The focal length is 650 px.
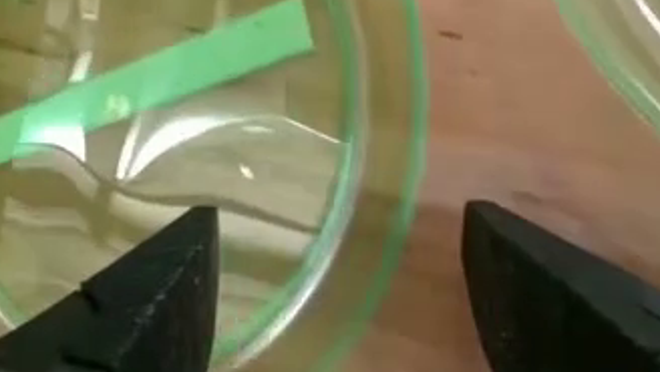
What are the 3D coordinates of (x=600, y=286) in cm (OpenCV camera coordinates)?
(3.1, 1.1, 7.9)

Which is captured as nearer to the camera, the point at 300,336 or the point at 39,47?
the point at 300,336

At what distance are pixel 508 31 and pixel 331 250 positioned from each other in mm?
54

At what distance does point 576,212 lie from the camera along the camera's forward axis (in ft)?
0.379

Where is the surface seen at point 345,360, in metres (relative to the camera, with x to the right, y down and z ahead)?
(0.003, 0.034, 0.133)

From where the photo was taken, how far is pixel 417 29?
12.5 cm

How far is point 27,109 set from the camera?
0.543 feet

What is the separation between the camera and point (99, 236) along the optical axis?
0.156 meters

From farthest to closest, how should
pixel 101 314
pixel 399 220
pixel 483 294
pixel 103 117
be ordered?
1. pixel 103 117
2. pixel 399 220
3. pixel 483 294
4. pixel 101 314

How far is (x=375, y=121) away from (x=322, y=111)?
0.037ft

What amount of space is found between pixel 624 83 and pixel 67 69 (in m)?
0.126

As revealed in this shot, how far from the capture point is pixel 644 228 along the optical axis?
11.2 cm

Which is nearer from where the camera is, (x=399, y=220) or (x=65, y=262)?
(x=399, y=220)

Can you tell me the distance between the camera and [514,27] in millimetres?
118

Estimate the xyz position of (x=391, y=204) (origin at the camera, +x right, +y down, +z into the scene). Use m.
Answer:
(0.011, 0.003, 0.128)

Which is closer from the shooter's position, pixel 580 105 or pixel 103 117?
pixel 580 105

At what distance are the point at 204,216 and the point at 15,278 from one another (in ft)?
0.311

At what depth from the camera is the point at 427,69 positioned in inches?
4.91

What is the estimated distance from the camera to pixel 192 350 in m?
0.087

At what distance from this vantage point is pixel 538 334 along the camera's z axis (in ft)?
0.279

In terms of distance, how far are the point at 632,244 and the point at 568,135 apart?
0.067 ft

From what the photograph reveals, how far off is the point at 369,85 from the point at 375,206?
24mm

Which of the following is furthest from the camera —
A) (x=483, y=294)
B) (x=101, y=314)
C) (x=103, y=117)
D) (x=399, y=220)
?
(x=103, y=117)
